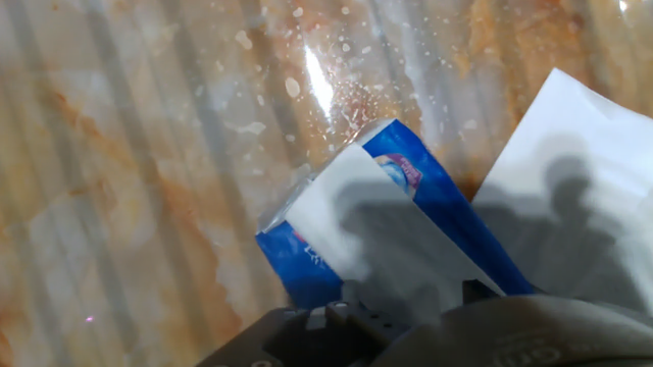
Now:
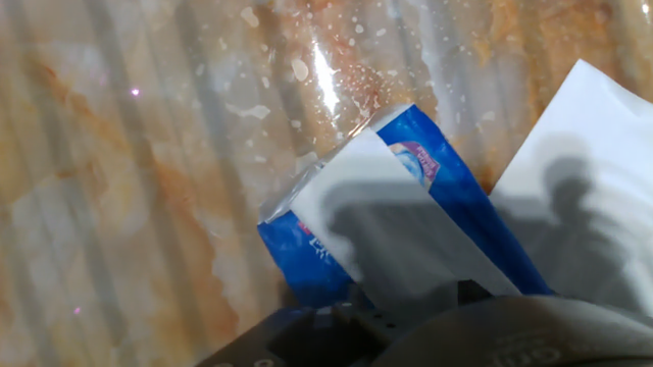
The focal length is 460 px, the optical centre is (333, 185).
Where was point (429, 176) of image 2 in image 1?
[412, 185]
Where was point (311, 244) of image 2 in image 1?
[306, 251]
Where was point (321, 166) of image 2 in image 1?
[312, 179]
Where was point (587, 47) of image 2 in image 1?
[561, 56]
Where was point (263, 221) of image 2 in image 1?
[261, 231]
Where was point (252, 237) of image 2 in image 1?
[252, 245]
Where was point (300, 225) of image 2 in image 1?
[295, 234]
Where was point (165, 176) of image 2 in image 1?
[170, 191]
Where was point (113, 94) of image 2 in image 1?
[120, 116]
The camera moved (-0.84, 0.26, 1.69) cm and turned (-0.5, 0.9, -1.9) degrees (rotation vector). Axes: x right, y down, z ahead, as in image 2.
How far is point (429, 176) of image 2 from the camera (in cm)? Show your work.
Same point in image 1: (412, 185)
Lens distortion: small
Corrected for the turn = (412, 185) rotated by (0.5, -0.9, 1.9) degrees = (405, 183)
Parallax in x = 405 - 429 = -24 px
Pixels from centre = 405 - 333 = 72 px
Depth = (focal length * move right - pixels from centre * move ahead) / parallax = (460 * (-0.84) - 72 * 1.69) / (-24) = (-386.4 - 121.68) / (-24) = -508.08 / (-24) = 21.2 cm
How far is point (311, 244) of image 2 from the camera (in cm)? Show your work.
Same point in image 1: (306, 251)
Lens distortion: small
Corrected for the turn = (306, 251) rotated by (0.5, -0.9, 1.9) degrees = (297, 246)
Parallax in x = 297 - 311 = -14 px
Pixels from centre = 297 - 333 = -36 px
Depth = (focal length * move right - pixels from centre * move ahead) / parallax = (460 * (-0.84) - (-36) * 1.69) / (-14) = (-386.4 - (-60.84)) / (-14) = -325.56 / (-14) = 23.3 cm
